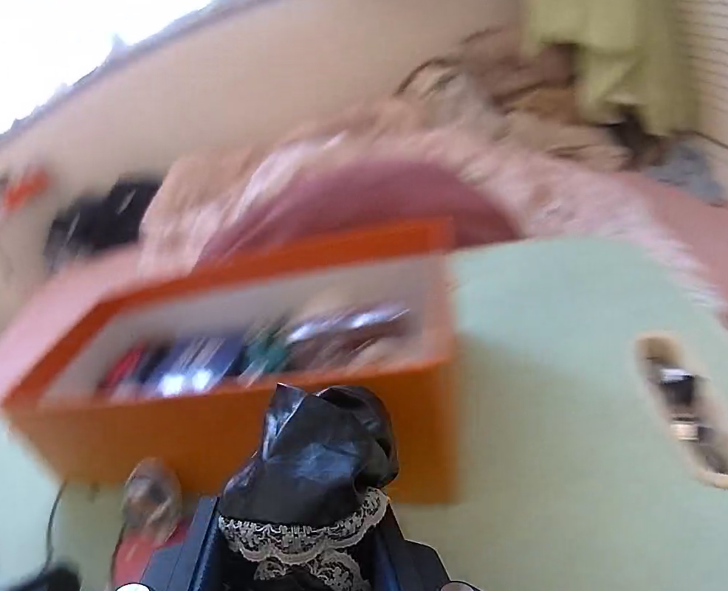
The camera sees the spot at (607,360) at a depth of twenty-three centimetres.
As for the spot at (653,535) and the spot at (534,392), the farther away is the spot at (534,392).
Judging by eye, the spot at (14,575) is seventeen centimetres from the camera.
